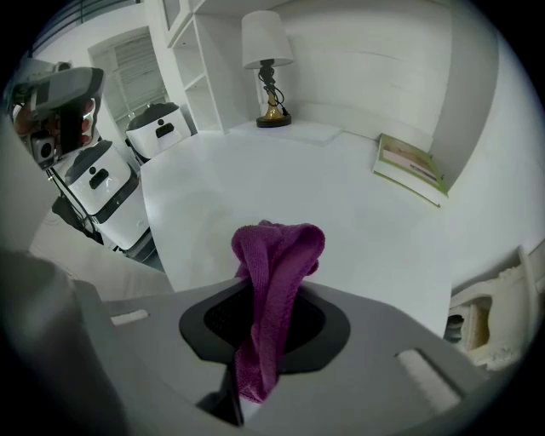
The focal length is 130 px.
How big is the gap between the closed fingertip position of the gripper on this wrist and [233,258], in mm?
47

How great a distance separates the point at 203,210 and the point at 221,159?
0.578 feet

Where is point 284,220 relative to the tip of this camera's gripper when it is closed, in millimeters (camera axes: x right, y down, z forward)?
(25, -44, 57)

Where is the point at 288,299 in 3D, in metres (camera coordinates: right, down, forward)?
(0.011, 0.055, 0.074)

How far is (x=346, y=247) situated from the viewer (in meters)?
0.131

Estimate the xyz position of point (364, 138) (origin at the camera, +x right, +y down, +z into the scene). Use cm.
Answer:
(29.8, -24.3, 32.5)

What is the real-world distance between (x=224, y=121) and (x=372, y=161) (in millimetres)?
527

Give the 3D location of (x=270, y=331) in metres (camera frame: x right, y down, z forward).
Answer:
(0.000, 0.077, 0.067)

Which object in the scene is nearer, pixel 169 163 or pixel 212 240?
pixel 212 240

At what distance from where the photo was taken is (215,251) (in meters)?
0.145

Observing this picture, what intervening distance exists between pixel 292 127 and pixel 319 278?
1.454ft

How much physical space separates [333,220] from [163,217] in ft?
0.908

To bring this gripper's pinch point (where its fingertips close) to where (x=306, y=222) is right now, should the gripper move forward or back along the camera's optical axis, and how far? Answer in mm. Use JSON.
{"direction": "forward", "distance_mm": 52}

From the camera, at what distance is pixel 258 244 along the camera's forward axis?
0.302 ft

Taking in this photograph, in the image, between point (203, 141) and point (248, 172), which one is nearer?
point (248, 172)

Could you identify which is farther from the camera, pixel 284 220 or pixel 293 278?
pixel 284 220

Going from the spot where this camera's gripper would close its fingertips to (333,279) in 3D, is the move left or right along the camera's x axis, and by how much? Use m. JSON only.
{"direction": "right", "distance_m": 0.068}

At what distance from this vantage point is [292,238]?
95mm

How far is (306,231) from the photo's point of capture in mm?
96

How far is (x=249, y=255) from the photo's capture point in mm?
89

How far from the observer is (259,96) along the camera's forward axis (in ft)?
1.570

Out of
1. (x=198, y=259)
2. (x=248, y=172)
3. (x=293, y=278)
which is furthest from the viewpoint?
(x=248, y=172)

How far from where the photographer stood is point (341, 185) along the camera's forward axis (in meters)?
0.194

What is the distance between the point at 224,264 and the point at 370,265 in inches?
6.34

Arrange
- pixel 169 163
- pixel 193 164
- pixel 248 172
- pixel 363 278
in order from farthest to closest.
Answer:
pixel 169 163 > pixel 193 164 > pixel 248 172 > pixel 363 278

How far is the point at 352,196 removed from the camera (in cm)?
17.7

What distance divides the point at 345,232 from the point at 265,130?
1.297ft
